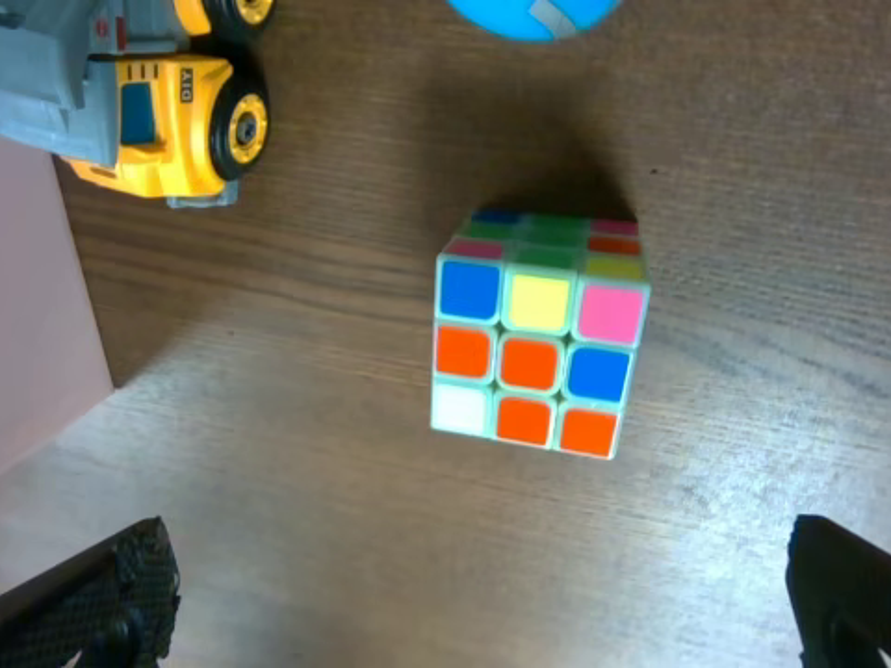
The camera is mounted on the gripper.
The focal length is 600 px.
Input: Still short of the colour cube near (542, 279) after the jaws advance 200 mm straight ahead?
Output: Nope
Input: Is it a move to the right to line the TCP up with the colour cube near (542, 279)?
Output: Yep
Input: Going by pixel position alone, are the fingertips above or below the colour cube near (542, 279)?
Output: Below
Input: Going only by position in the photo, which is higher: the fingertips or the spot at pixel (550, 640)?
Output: The fingertips
